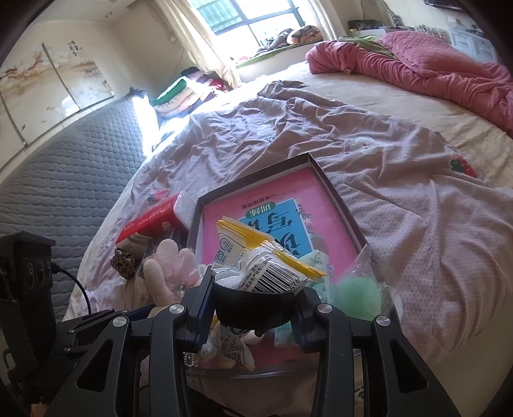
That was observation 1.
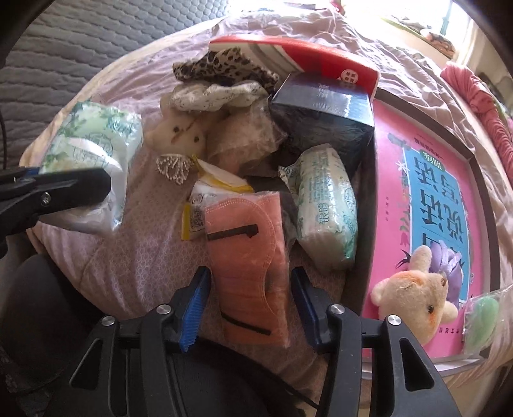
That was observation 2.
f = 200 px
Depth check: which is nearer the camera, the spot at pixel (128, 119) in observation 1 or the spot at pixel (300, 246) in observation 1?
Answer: The spot at pixel (300, 246) in observation 1, it seems.
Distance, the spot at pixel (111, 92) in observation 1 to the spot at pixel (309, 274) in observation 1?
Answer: Approximately 221.7 cm.
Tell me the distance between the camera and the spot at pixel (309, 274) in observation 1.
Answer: Roughly 9.3 cm.
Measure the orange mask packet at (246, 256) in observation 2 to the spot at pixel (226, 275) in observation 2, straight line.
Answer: approx 1.7 cm
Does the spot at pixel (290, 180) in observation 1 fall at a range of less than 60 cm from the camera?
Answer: yes
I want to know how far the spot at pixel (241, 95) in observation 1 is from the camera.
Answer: It's 108.1 cm away.
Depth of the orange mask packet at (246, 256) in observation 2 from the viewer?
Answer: Somewhere near 9.7 cm.
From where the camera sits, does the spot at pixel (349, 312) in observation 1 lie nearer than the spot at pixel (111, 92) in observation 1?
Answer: yes
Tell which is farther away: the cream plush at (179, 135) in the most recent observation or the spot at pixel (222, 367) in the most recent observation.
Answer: The cream plush at (179, 135) in the most recent observation is further away.
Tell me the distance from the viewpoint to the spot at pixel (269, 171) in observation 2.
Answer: I'd estimate 14.5 cm.
